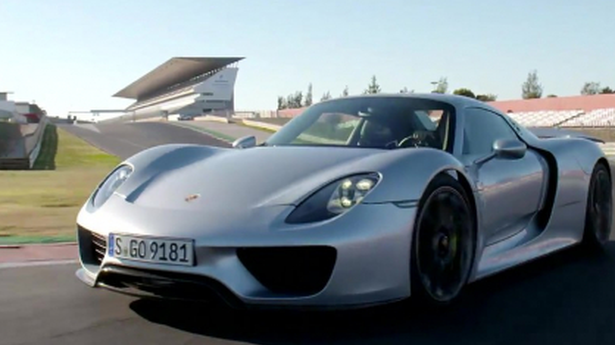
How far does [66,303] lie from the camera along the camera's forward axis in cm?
451

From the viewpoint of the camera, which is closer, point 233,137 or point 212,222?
point 212,222

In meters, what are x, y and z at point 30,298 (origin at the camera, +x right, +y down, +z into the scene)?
(-1.44, 0.66, 4.63)

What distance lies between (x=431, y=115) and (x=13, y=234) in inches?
175

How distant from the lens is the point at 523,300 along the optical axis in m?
4.52

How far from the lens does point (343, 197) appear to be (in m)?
3.82

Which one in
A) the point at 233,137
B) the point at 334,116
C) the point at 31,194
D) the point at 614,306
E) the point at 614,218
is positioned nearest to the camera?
the point at 614,306

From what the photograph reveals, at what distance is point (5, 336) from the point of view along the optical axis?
3.78m

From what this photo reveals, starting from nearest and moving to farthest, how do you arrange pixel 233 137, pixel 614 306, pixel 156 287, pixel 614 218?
1. pixel 156 287
2. pixel 614 306
3. pixel 614 218
4. pixel 233 137

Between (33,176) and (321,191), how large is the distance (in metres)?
13.3

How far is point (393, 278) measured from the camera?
377cm

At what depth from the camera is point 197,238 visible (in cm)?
356

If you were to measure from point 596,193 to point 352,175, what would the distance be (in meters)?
3.16

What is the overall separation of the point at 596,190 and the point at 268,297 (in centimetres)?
370

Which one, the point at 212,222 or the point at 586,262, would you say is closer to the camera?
the point at 212,222

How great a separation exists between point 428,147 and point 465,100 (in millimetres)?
802

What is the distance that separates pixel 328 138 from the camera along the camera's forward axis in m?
5.12

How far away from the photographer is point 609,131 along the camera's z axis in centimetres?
3960

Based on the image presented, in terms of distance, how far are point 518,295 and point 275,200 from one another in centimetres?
165

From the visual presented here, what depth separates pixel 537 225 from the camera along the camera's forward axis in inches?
214

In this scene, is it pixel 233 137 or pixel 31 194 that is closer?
pixel 31 194

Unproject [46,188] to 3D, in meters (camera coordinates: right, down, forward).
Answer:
(-3.86, 0.23, 13.09)

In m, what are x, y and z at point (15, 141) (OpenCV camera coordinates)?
(-9.27, -1.00, 28.11)
